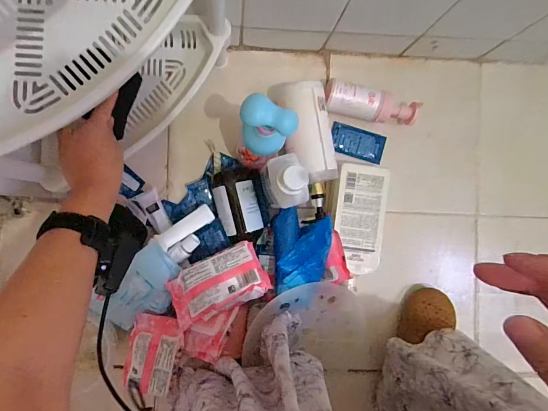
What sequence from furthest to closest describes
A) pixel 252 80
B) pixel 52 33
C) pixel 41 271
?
pixel 252 80 > pixel 52 33 > pixel 41 271

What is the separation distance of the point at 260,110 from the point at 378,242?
336mm

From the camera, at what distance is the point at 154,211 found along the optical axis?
2.020ft

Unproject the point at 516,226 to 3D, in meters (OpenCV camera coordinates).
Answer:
(0.475, 0.042, 0.741)

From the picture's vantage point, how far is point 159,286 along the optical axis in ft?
1.841

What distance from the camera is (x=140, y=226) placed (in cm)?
56.6

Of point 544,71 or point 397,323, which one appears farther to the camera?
point 544,71

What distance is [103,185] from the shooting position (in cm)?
39.3

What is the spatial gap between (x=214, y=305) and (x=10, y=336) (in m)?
0.312

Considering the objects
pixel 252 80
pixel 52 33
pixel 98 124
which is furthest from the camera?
pixel 252 80

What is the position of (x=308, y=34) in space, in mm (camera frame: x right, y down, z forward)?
(60, -313, 647)

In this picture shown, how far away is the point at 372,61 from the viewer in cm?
72.2

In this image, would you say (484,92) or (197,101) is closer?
(197,101)

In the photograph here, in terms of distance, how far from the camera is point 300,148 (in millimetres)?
610

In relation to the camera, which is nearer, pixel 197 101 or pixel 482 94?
pixel 197 101

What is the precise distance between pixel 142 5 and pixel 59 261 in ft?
0.942

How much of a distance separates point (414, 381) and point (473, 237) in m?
0.332

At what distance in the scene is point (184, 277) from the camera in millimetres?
552

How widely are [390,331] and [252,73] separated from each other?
0.567m

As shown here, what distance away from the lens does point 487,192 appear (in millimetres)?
744

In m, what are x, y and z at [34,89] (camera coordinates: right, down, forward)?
(-0.261, -0.127, 0.356)

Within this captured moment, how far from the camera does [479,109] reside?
0.746 meters

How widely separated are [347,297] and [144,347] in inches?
14.08
